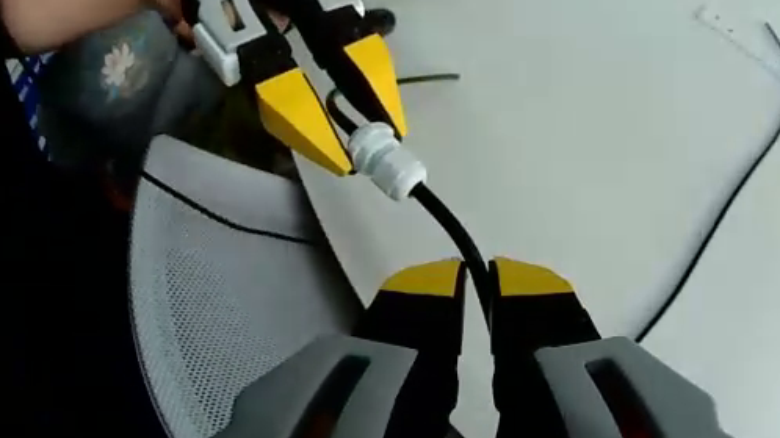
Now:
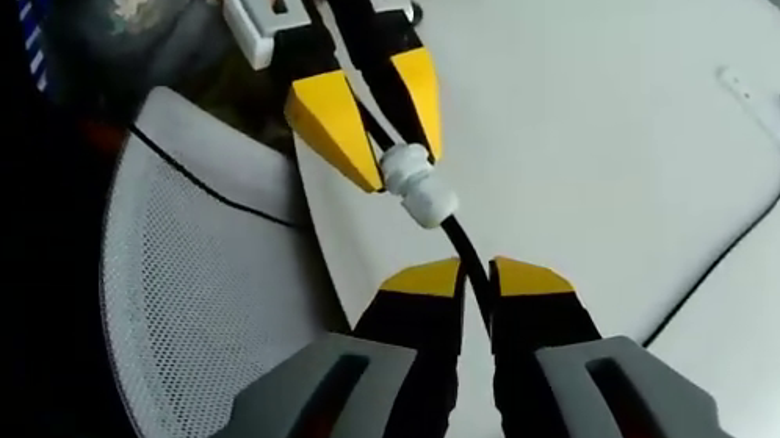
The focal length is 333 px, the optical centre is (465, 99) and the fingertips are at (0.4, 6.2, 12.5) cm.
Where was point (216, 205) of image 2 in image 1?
[234, 234]
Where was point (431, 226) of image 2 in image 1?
[400, 197]
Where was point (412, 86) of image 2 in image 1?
[367, 70]
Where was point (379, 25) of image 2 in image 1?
[331, 23]
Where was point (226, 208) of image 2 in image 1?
[243, 235]
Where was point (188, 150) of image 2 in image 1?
[199, 189]
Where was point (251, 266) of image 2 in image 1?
[273, 284]
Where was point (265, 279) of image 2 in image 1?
[290, 295]
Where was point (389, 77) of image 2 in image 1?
[345, 67]
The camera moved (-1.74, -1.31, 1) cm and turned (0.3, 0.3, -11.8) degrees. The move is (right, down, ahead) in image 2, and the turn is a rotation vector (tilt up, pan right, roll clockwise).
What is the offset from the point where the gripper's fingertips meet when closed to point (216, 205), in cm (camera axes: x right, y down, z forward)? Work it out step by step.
Same point in image 1: (234, 234)
Lens distortion: too large to triangulate
Depth by eye ≈ 20.3 cm
Right of the camera ≈ -20.1 cm
Down from the camera ≈ 8.6 cm
Offset = (right, down, depth) - fingertips = (-20.1, 8.6, 20.3) - (0.4, 6.2, 12.5) = (-20.5, 2.4, 7.8) cm
Would closing now pinch that exact spot? no
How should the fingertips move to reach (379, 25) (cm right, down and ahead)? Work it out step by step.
Same point in image 1: (331, 23)
Lens distortion: too large to triangulate
Depth by eye ≈ 13.7 cm
Right of the camera ≈ -3.7 cm
Down from the camera ≈ -3.2 cm
Offset = (right, down, depth) - fingertips = (-3.7, -3.2, 13.7) - (0.4, 6.2, 12.5) = (-4.1, -9.4, 1.2) cm
Would closing now pinch that exact spot? no
